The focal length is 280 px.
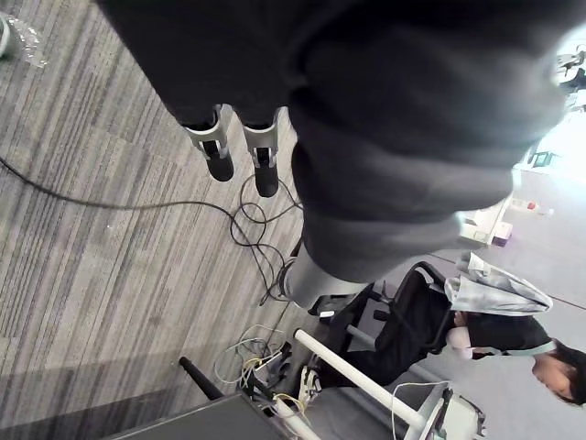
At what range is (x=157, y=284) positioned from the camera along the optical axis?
2.753 ft

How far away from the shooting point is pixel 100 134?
60.9 centimetres

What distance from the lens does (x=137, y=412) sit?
93.1cm

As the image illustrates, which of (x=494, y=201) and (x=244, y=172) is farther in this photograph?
(x=244, y=172)

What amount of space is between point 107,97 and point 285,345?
4.207ft

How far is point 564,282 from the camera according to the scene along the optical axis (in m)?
1.372

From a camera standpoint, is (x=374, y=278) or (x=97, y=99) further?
(x=97, y=99)

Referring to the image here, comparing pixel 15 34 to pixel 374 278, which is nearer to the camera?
pixel 374 278

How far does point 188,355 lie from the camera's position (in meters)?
1.015

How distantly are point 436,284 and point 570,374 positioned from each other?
53.5 cm

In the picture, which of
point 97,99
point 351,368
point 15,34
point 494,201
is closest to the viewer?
point 494,201

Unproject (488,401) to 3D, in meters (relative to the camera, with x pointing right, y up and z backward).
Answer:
(0.964, -0.874, -1.423)

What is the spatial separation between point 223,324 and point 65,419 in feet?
1.672

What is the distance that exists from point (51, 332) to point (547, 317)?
1959 mm

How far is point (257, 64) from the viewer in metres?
0.068

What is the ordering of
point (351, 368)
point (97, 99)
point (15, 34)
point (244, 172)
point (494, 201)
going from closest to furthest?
point (494, 201) → point (15, 34) → point (97, 99) → point (244, 172) → point (351, 368)

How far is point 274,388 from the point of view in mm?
1454

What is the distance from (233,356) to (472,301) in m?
1.051

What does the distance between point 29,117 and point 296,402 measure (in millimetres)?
1644

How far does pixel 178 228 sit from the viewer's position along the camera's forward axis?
0.830 metres

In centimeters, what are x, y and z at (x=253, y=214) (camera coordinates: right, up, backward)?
(-17.8, 6.0, -103.7)

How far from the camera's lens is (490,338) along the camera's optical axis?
3.808ft

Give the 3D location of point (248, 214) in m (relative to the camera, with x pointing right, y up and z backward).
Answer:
(-0.192, 0.055, -1.019)
